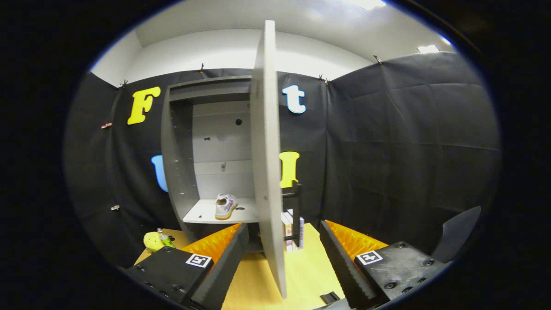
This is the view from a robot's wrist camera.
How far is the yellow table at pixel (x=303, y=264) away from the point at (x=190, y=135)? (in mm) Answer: 953 mm
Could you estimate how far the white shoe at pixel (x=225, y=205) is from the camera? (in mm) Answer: 582 mm
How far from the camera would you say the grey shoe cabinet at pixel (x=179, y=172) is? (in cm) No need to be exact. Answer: 55 cm
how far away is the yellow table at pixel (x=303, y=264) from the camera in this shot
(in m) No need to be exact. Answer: 0.54 m
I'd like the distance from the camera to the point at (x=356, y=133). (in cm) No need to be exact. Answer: 89 cm
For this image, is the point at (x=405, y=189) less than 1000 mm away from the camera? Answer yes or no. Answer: Yes
